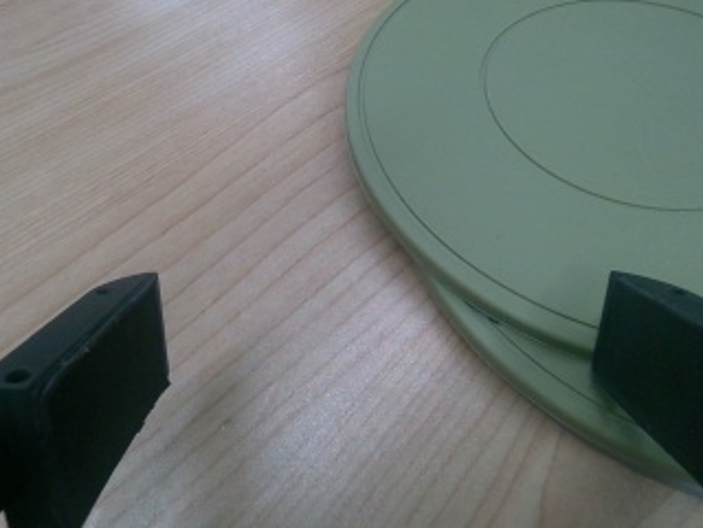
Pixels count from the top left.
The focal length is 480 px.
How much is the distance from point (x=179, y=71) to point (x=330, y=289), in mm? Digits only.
105
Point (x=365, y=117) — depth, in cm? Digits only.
12.6
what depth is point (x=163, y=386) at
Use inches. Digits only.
3.4
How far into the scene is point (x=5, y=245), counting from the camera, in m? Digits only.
0.133
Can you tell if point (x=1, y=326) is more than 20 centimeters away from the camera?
No.
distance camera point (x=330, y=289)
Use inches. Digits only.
4.9
